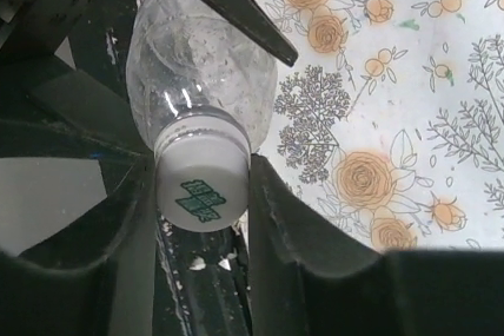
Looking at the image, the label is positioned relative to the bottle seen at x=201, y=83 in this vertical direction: down.
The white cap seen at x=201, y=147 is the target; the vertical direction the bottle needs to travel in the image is down.
